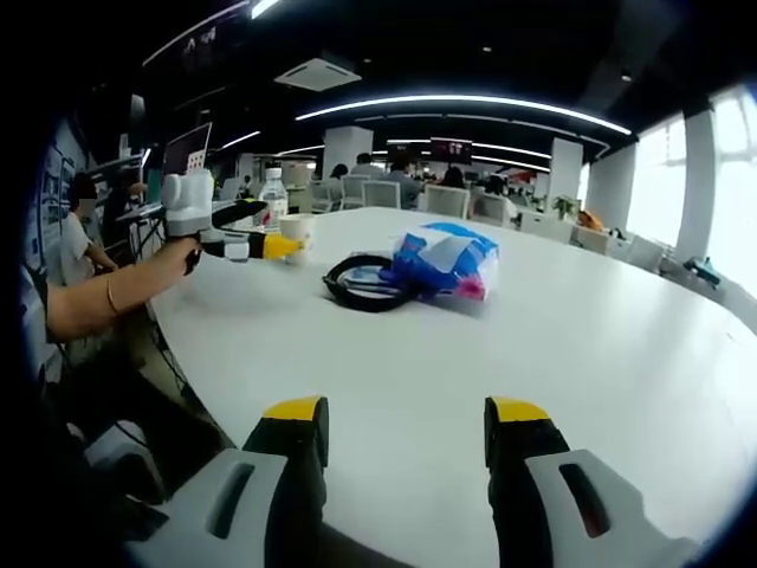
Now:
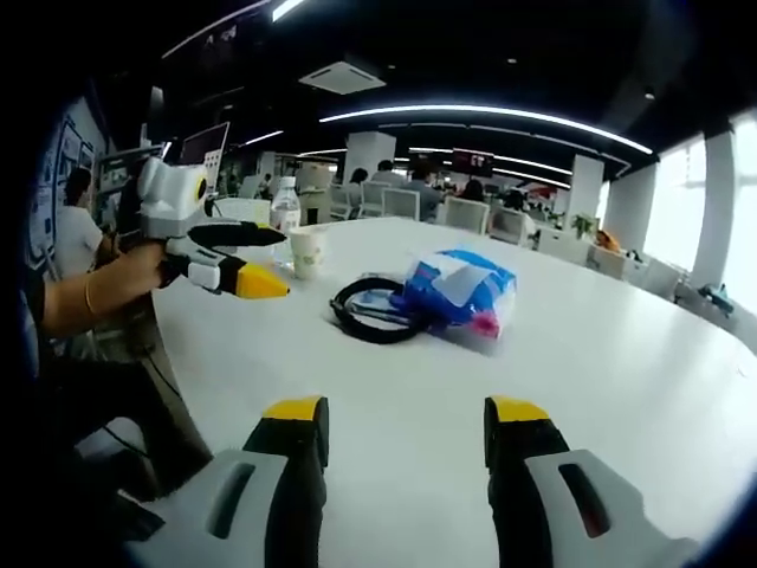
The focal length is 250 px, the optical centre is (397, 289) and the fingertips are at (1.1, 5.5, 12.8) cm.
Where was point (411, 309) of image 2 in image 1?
[400, 281]
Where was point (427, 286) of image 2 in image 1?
[414, 258]
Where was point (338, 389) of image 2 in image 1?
[337, 363]
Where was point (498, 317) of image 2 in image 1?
[483, 280]
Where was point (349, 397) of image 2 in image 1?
[347, 369]
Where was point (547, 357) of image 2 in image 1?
[533, 327]
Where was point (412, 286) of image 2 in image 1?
[400, 259]
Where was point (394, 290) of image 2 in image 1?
[383, 266]
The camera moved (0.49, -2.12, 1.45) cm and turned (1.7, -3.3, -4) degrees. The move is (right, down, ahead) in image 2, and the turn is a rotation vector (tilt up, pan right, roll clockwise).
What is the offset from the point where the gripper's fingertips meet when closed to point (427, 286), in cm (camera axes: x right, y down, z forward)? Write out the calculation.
Same point in image 1: (414, 258)
Lens distortion: too large to triangulate
Estimated depth ≈ 31.1 cm
Right of the camera = (x - centre x) · depth / focal length = (427 - 397) · 31.1 / 250 = 3.7 cm
Down from the camera = (y - centre y) · depth / focal length = (286 - 289) · 31.1 / 250 = -0.4 cm
Offset = (right, down, depth) - fingertips = (3.7, -0.4, 31.1) - (1.1, 5.5, 12.8) = (2.6, -5.9, 18.3) cm
Between the fingers? no
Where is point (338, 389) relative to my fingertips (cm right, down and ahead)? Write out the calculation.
Same point in image 1: (337, 363)
Lens distortion: too large to triangulate
Estimated depth ≈ 19.4 cm
Right of the camera ≈ -4.9 cm
Down from the camera ≈ 8.4 cm
Offset = (right, down, depth) - fingertips = (-4.9, 8.4, 19.4) - (1.1, 5.5, 12.8) = (-6.0, 2.9, 6.6) cm
Between the fingers? no
